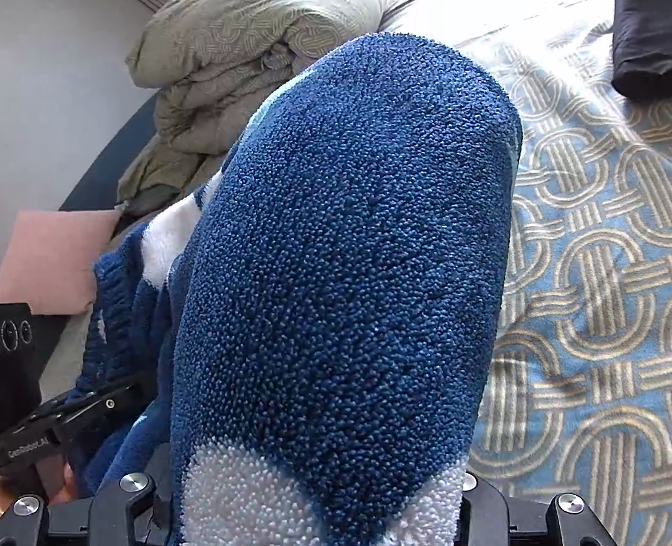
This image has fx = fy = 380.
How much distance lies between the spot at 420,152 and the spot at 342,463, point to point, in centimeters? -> The 3D distance between the spot at 420,152 and the spot at 342,463 comes to 6.2 cm.
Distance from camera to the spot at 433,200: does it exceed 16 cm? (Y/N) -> N
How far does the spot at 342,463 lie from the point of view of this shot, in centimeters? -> The distance between the lens and the spot at 342,463 is 5.8 cm.
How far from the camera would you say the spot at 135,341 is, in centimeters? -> The spot at 135,341 lies at roughly 16.4 cm from the camera.
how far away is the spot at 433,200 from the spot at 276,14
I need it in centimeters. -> The estimated distance from the spot at 433,200 to the spot at 276,14 is 76.1 cm.
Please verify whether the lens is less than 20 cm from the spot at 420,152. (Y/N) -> Y
